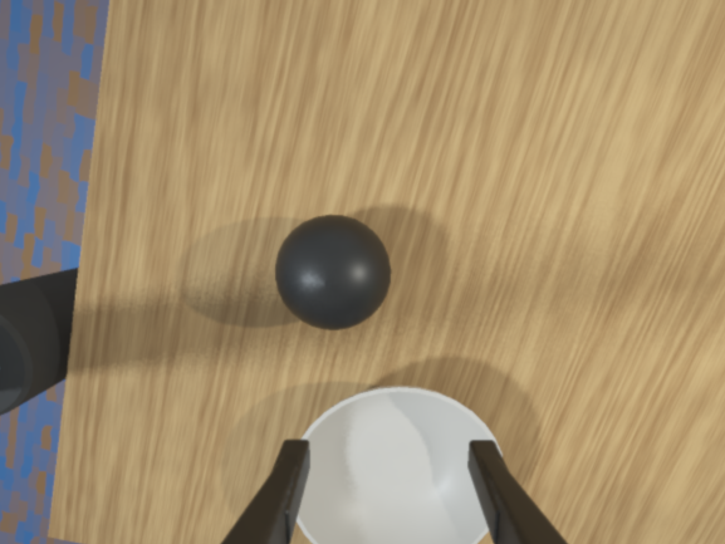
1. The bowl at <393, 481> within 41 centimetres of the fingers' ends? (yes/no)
yes
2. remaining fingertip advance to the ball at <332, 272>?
9.3 centimetres
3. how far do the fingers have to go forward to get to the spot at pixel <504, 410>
16.7 centimetres
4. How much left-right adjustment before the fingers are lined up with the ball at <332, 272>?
left by 2.9 centimetres
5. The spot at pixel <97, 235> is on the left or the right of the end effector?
left
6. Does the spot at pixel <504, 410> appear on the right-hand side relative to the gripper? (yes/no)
yes
